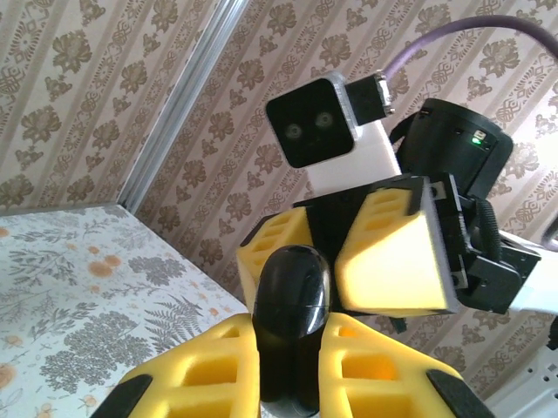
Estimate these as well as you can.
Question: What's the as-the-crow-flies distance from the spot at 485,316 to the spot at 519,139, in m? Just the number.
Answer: 0.352

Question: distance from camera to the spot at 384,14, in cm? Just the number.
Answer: 68.7

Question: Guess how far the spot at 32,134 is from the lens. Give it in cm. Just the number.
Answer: 56.9

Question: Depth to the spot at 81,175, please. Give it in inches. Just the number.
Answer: 28.2

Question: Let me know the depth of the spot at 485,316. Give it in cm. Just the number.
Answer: 67.6

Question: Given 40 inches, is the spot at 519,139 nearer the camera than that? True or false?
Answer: True

